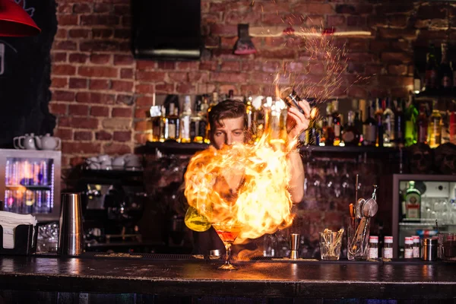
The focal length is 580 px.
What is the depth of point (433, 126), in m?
4.95
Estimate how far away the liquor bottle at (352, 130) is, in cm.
483.8
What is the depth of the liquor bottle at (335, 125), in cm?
483.2
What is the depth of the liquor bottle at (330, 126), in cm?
482.8
